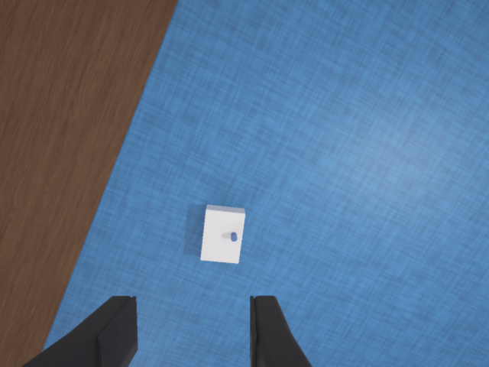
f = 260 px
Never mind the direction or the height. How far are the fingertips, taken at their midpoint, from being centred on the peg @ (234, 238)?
about 59 mm
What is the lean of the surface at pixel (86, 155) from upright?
about 90 degrees
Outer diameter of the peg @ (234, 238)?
about 8 mm
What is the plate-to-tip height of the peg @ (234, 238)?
about 10 mm
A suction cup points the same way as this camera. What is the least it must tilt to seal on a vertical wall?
about 78 degrees
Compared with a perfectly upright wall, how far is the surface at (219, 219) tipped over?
about 90 degrees
